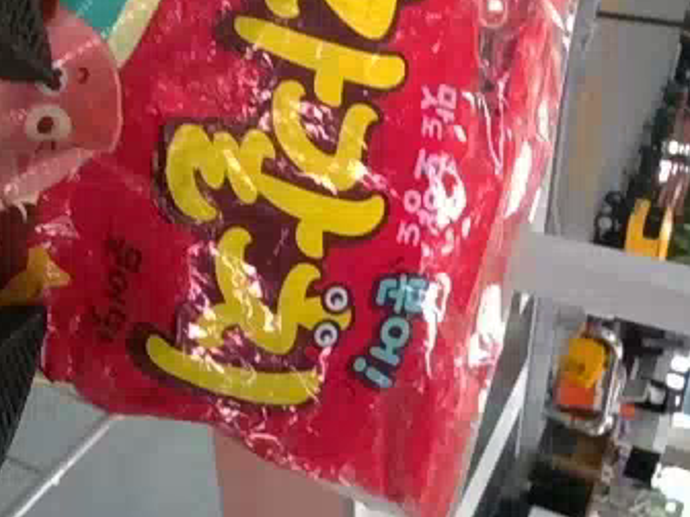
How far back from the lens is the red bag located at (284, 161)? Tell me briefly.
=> Estimated at 18.3 centimeters.
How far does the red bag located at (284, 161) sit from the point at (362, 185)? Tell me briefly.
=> Looks like 1.9 centimeters.
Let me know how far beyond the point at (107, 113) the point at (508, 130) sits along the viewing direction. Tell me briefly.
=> Approximately 3.3 centimeters.
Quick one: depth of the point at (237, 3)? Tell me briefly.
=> It's roughly 17.8 centimeters from the lens.
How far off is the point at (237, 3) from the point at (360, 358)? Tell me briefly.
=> They're about 8.7 centimeters apart.
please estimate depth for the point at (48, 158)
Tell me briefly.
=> Close to 17.0 centimeters.
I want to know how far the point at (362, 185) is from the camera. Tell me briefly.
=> The point at (362, 185) sits about 18.6 centimeters away.
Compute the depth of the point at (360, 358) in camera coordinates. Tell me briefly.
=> It's about 19.5 centimeters away.
